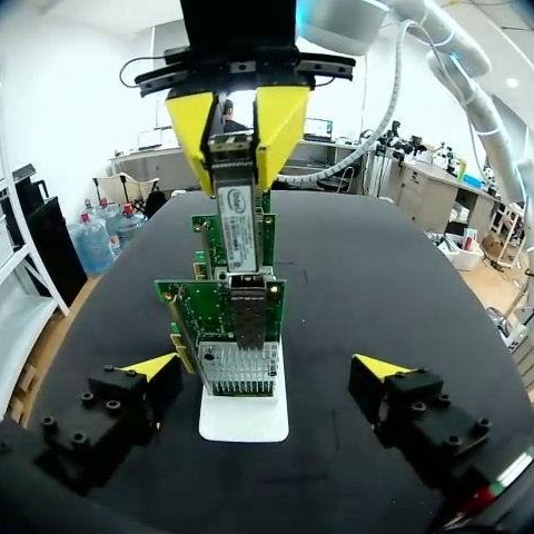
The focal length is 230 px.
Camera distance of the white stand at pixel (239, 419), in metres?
The camera is 0.180 m from the white stand at pixel (239, 419).

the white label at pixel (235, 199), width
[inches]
My estimate is 0.5 in.

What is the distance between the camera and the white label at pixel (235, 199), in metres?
Roughly 0.089 m.

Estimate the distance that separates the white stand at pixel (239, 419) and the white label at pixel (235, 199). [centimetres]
18.6 cm

